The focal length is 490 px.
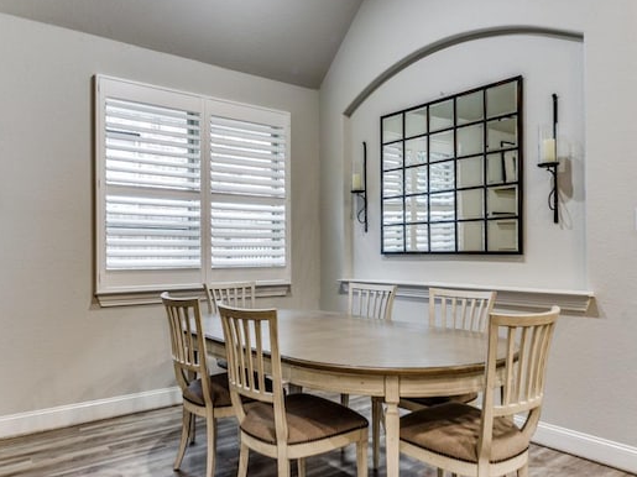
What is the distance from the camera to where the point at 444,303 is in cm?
275

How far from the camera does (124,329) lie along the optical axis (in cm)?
344

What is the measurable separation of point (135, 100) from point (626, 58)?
9.98ft

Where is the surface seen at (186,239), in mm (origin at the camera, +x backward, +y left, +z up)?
(-3743, 1019, -8)

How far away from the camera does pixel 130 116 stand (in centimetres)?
349

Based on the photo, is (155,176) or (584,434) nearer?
(584,434)

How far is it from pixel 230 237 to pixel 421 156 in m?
1.64

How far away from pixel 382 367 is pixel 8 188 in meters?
2.65

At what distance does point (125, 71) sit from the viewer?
3518mm

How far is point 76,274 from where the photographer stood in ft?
10.7

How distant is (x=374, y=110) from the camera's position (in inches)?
164

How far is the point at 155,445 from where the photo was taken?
2841mm

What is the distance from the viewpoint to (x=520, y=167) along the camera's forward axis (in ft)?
10.1

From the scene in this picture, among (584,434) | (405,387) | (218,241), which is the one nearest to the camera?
(405,387)

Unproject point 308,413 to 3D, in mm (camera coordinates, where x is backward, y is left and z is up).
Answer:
(-2070, 42, -755)

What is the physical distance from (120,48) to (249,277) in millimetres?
1962

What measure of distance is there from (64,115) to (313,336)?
231cm

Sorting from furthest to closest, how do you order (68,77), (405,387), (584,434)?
1. (68,77)
2. (584,434)
3. (405,387)

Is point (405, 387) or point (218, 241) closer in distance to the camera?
point (405, 387)

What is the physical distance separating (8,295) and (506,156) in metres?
3.27

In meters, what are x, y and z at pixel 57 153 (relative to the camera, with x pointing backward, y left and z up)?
(-3.22, 1.73, 0.56)

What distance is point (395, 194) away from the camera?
3.91 metres

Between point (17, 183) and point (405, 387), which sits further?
point (17, 183)
